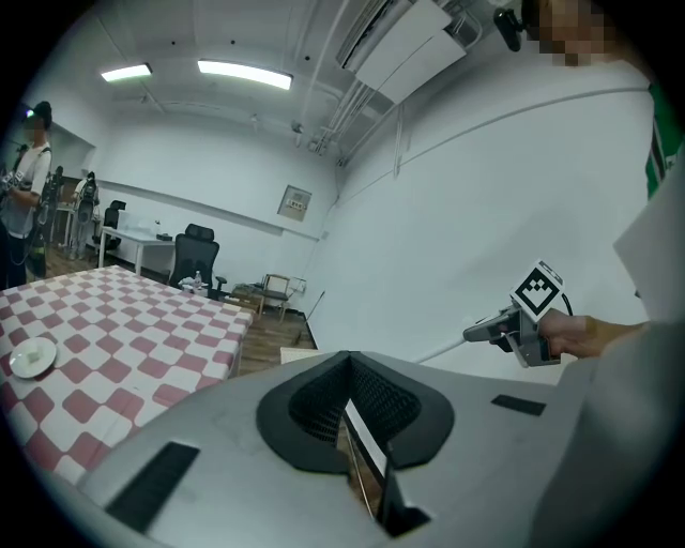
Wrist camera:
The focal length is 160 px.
the point at (442, 290) to the point at (456, 361) straight line (cm) ... 32
distance camera to the point at (442, 290) (cm) ... 69
the point at (493, 290) vs the point at (442, 253) closest ... point at (493, 290)
d(the point at (493, 290), the point at (240, 283)) (cm) ... 313
the point at (363, 164) vs the point at (401, 161) closest ... point at (401, 161)
the point at (456, 361) depth from viewpoint (cm) ... 53
the point at (240, 283) distance from viewpoint (cm) ... 251
distance the point at (401, 161) to the point at (442, 253) (cm) ... 105
